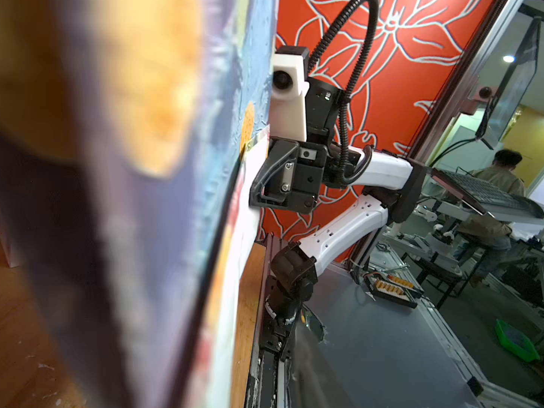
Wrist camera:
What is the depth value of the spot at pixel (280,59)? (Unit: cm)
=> 22.3 centimetres
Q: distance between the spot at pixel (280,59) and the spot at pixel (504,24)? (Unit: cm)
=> 69.7 centimetres
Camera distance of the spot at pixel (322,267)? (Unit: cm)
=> 51.4 centimetres
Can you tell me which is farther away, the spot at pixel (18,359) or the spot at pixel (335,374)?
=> The spot at pixel (335,374)
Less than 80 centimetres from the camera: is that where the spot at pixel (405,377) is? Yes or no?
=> Yes
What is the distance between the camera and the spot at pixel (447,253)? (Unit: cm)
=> 125.3 centimetres
